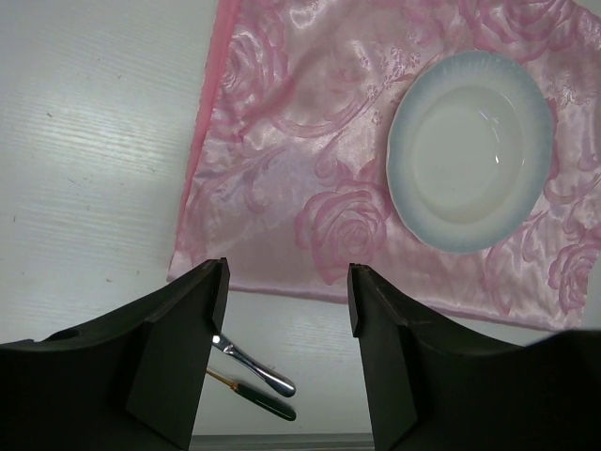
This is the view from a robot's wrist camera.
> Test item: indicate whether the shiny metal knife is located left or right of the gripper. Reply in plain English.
Should be left.
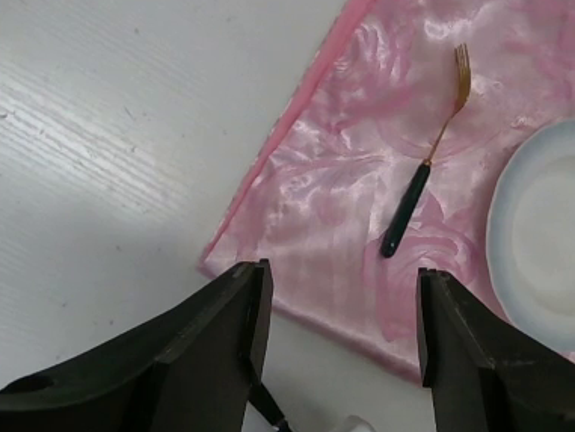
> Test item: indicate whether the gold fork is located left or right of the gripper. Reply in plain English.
Should be right.
